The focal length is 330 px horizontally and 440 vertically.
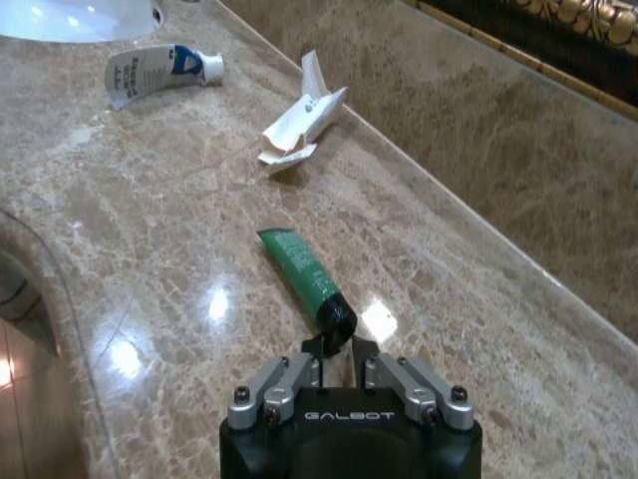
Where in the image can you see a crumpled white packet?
[300, 125]

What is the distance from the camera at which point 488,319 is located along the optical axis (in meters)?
0.277

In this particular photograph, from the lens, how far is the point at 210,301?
0.232m

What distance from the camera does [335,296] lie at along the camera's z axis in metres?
0.225

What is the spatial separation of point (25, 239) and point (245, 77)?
325mm

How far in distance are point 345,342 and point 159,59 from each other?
33.7cm

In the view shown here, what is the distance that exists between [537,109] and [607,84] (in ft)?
0.166

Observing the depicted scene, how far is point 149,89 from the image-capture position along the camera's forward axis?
0.393 meters

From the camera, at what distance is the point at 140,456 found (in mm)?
167

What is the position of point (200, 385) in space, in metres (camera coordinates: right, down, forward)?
(-0.073, 0.063, 0.195)

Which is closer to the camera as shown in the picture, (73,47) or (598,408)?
(598,408)

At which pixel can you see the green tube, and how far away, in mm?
(299, 266), 243 mm

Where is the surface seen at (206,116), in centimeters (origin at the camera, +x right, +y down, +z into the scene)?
(-13.9, -11.8, 39.1)

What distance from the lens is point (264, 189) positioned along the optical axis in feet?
1.069

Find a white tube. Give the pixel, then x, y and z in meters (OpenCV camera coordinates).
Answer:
(156, 70), at (-0.198, -0.159, 0.386)

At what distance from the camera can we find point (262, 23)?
0.598 meters

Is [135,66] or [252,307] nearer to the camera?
[252,307]

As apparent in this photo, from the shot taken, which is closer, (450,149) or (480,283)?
(480,283)

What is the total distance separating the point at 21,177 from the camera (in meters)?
0.267

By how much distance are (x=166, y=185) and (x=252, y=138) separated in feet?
0.378
